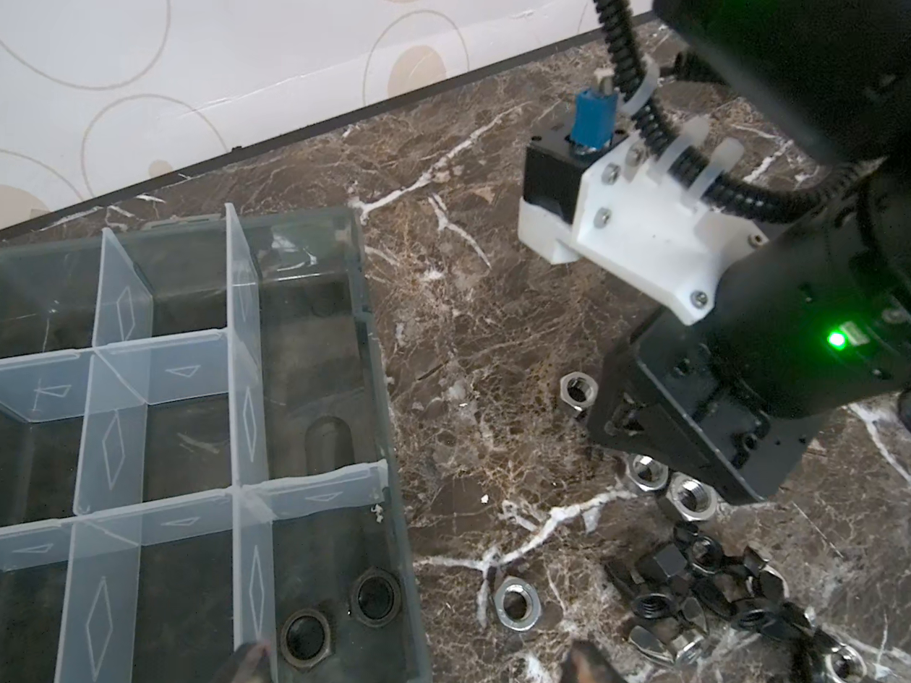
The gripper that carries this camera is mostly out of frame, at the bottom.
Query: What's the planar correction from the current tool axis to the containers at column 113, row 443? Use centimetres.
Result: 14.0 centimeters left and 3.4 centimeters down.
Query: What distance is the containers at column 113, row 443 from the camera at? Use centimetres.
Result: 22.7 centimeters.
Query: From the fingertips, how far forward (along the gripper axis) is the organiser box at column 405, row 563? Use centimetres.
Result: 8.4 centimeters.
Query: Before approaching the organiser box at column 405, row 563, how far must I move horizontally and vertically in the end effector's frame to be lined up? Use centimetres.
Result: 0.4 centimeters left and 5.8 centimeters down.
